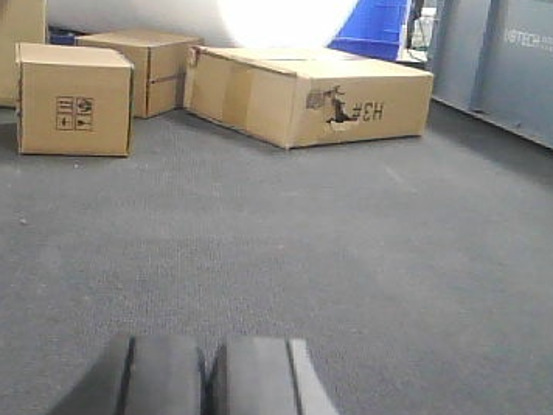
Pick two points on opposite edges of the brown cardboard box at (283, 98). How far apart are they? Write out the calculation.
True size: about 31.5 cm
Opposite edges: (185, 97), (427, 100)
Size in the image = sqrt((427 - 185)^2 + (100 - 97)^2) = 242 px
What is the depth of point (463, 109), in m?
1.175
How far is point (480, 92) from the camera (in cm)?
114.0
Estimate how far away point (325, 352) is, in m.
0.445
